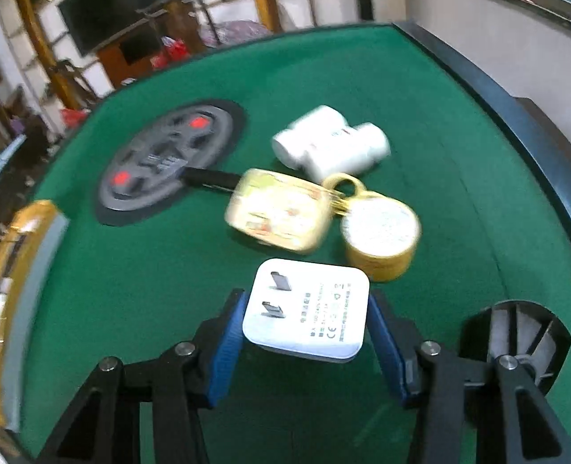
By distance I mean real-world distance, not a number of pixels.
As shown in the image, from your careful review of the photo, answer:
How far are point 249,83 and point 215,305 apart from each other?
0.336 metres

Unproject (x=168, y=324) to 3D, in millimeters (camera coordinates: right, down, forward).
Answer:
(-83, 65, 172)

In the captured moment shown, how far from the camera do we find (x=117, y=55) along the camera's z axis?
1761 millimetres

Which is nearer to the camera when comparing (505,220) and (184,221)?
(505,220)

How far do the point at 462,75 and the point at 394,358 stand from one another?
1.230 feet

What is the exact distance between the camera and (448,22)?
3.306 feet

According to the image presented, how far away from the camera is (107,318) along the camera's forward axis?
186 mm

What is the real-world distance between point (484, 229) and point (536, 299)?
2.54 inches

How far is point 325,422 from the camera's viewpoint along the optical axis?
0.118 m

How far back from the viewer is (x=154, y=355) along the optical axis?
0.161 metres

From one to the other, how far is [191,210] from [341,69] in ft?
0.949

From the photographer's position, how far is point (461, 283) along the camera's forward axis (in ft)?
0.460

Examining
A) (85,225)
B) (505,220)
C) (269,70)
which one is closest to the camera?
(505,220)

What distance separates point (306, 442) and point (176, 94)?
0.522m

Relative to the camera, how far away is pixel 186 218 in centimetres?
22.7

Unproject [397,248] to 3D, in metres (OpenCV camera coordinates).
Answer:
(0.056, 0.009, 0.129)

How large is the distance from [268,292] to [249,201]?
8.9 cm

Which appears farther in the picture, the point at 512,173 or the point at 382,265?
the point at 512,173

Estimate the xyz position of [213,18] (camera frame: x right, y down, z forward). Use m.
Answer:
(-0.624, -1.702, 1.660)

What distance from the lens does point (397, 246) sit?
129mm

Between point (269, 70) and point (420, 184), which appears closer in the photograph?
point (420, 184)

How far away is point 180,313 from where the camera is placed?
0.577 ft

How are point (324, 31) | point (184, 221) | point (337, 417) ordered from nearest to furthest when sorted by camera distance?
point (337, 417) < point (184, 221) < point (324, 31)
